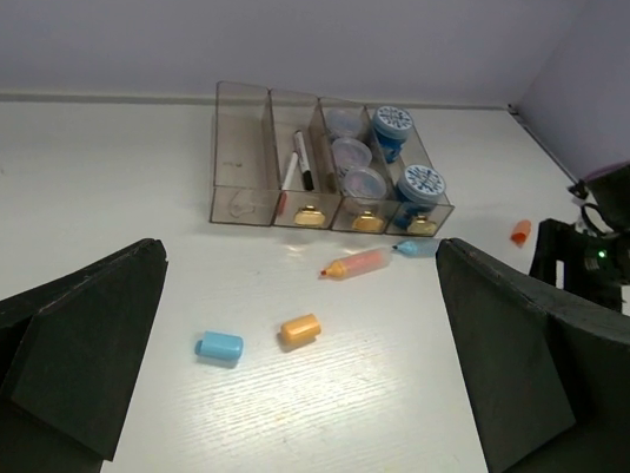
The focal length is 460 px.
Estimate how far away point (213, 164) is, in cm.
62.5
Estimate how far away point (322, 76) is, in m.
0.813
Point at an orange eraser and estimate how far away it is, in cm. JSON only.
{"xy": [522, 230], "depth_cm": 70.5}
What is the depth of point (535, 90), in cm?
100.5
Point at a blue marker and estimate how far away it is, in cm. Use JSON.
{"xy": [412, 248], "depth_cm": 61.9}
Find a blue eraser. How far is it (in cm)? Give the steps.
Location: (218, 346)
Opposite edges: (197, 342), (241, 349)
Apparent size = sqrt((241 - 197)^2 + (349 - 342)^2) = 45 px
Physical size ≈ 4.3 cm
Distance from the camera = focal length * physical size / apparent size = 460 * 4.3 / 45 = 44.0 cm
